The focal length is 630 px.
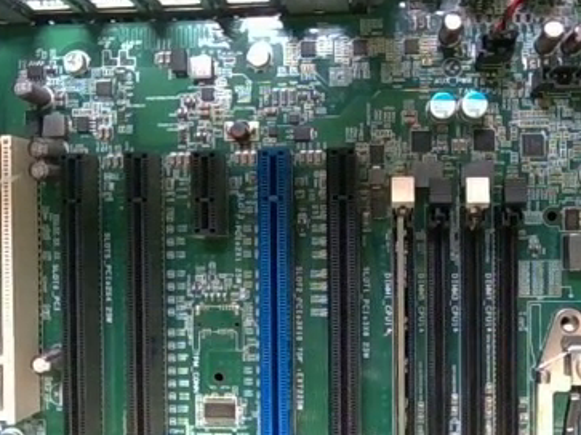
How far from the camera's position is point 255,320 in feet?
0.644

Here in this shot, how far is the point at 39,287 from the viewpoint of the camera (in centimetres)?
20.6

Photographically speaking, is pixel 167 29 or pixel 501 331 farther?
pixel 167 29

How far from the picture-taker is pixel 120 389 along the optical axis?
0.663ft

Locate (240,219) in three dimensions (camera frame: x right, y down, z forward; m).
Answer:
(-0.015, 0.001, 0.198)

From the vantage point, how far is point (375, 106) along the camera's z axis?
19.3cm

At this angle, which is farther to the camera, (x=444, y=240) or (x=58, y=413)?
(x=58, y=413)

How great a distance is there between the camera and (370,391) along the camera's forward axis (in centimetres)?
18.9

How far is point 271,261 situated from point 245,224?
1.7 cm

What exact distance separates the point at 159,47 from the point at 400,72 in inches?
2.99

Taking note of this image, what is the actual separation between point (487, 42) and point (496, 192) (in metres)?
0.043

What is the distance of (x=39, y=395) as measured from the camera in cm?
20.2

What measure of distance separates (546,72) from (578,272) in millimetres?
60

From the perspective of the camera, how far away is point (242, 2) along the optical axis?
192 millimetres

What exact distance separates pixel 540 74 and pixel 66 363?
16.5cm

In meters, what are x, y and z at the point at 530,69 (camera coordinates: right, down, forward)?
(0.072, -0.045, 0.185)

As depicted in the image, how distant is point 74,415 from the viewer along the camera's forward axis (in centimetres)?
19.6

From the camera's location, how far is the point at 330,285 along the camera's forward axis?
0.184 metres

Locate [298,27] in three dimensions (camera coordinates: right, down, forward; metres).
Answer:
(0.003, -0.059, 0.197)

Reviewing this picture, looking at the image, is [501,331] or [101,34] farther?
[101,34]

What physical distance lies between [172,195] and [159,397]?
6.2 centimetres
